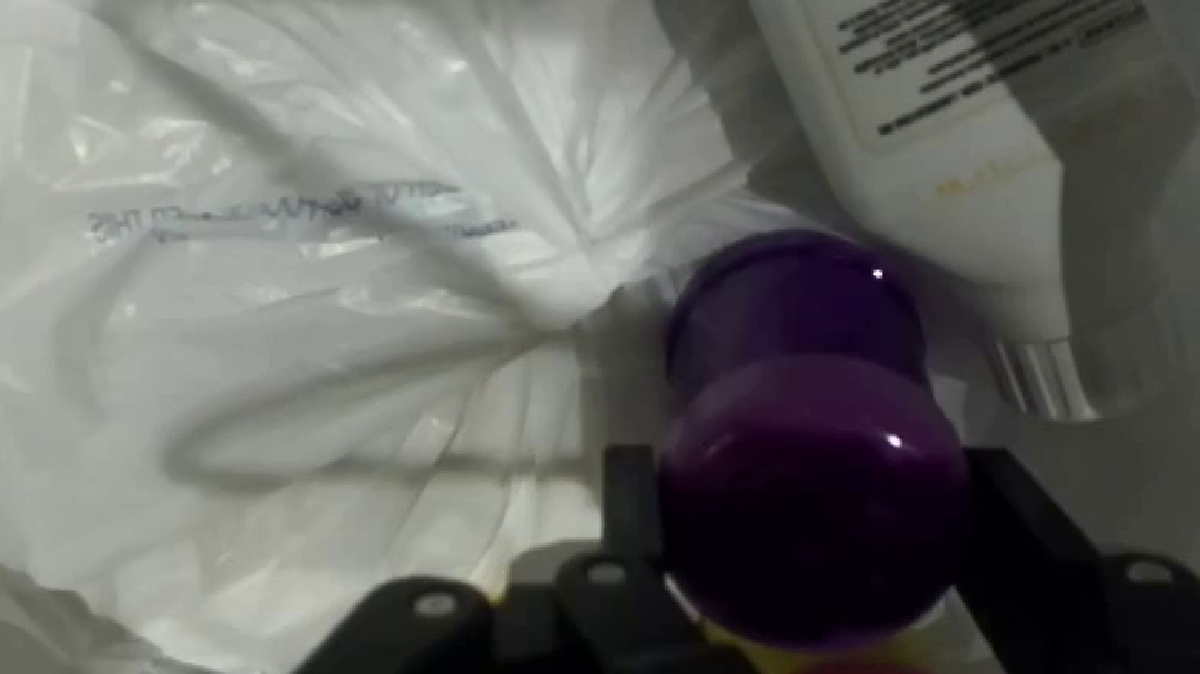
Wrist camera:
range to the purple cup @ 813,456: 14.3 cm.
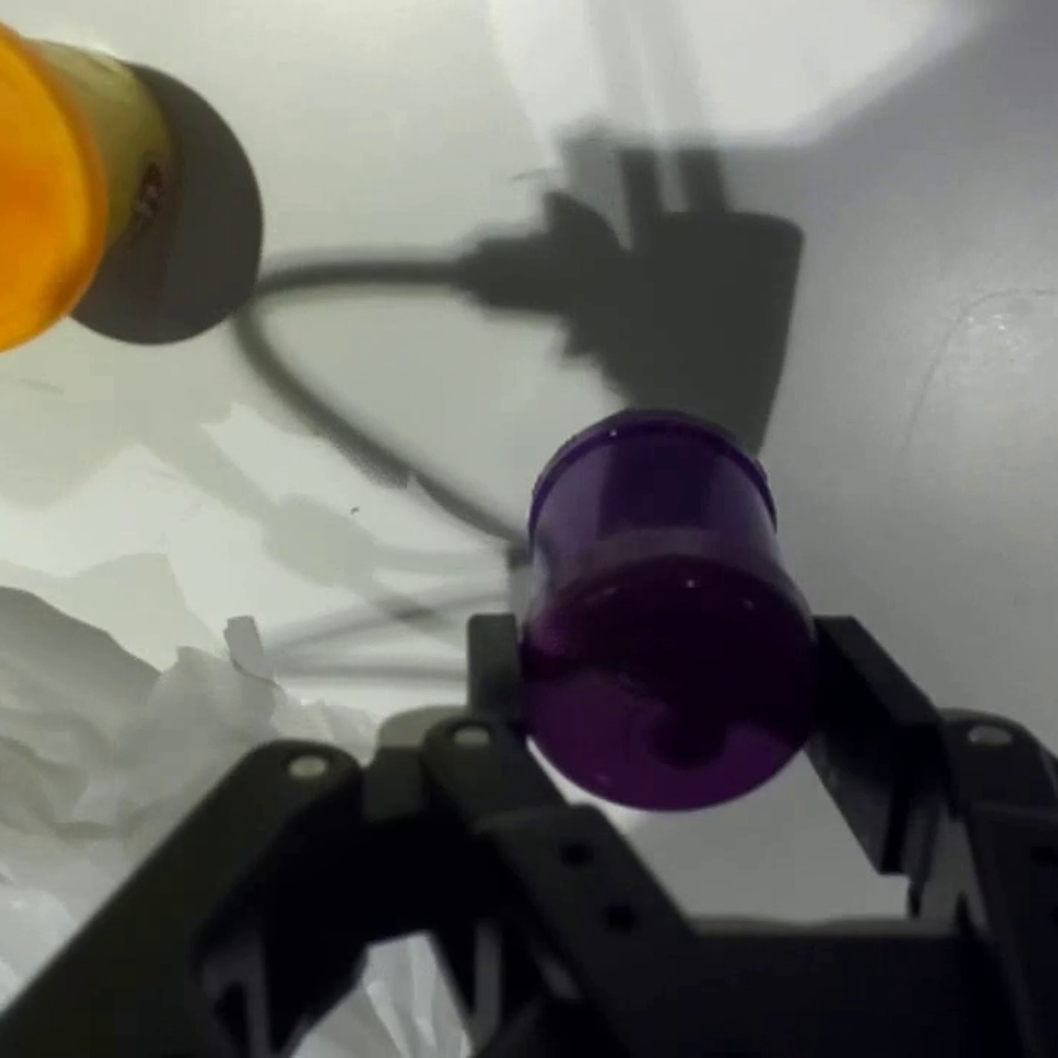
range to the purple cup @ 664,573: 14.4 cm.
